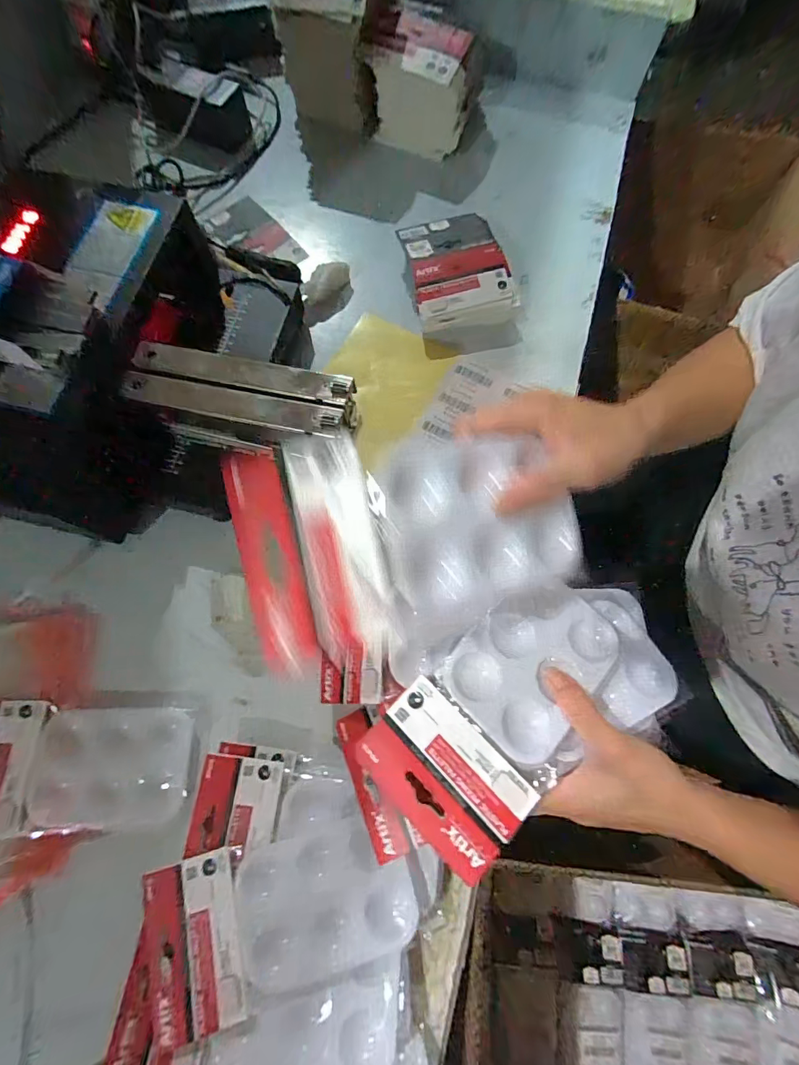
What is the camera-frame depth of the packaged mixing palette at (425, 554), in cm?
22.2
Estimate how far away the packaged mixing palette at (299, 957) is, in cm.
30.4
